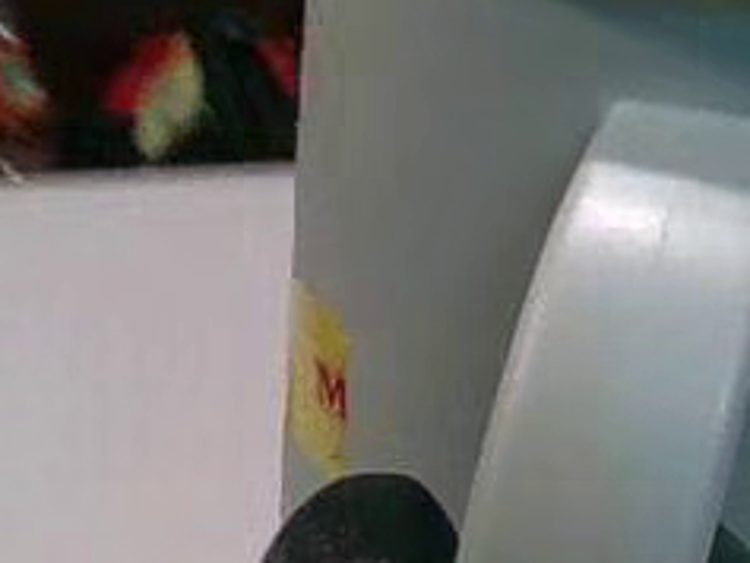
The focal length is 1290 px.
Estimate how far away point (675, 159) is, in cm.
7.7
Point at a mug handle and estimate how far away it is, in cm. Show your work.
Position in the image: (618, 415)
Edge pixels: (481, 448), (721, 507)
Size in the image = √((721 - 481)² + (507 - 448)²) = 247 px
True size ≈ 1.3 cm
Distance from the camera = focal length × true size / size in the image = 1290 × 1.3 / 247 = 6.8 cm
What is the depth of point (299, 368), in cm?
13.3
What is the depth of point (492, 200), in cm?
9.7
